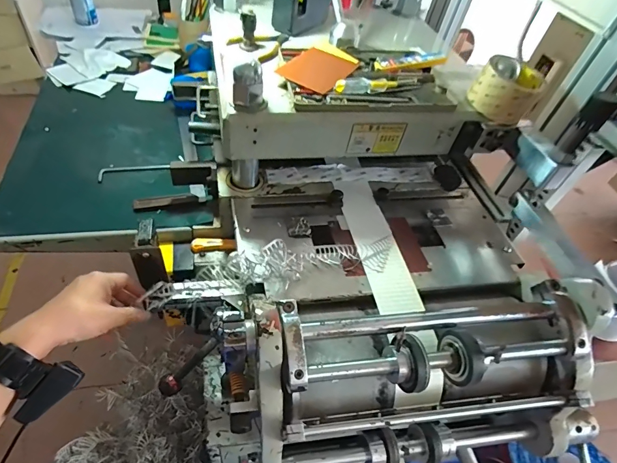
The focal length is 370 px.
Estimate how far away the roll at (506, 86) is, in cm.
55.8
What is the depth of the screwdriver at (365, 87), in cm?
55.5
